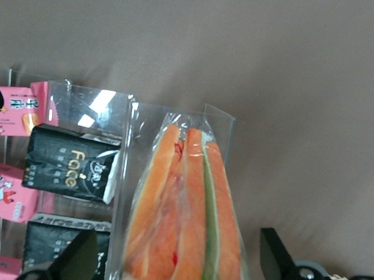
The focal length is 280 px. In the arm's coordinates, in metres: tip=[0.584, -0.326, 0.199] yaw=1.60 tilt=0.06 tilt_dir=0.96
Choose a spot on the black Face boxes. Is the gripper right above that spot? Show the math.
Black Face boxes: at (71, 170)
Spot straight below the gripper: (181, 231)
Error right in the image ~ -0.093 m
Error up in the image ~ 0.012 m
Image right, in the arm's axes = (cos(yaw), sin(yaw)) = (cos(1.60), sin(1.60)) = (-0.029, 1.000)
Image up, in the arm's axes = (-sin(yaw), cos(yaw)) = (-1.000, -0.029)
Move = error right * image right + error up * image up = -0.093 * (-0.029, 1.000) + 0.012 * (-1.000, -0.029) = (-0.009, -0.093) m
New position = tip + move = (0.584, -0.326) + (-0.009, -0.093) = (0.575, -0.419) m
Distance to move = sqrt((-0.009)**2 + (-0.093)**2) = 0.093 m
Lined up (within 0.02 m)? 0.093 >= 0.02, so no
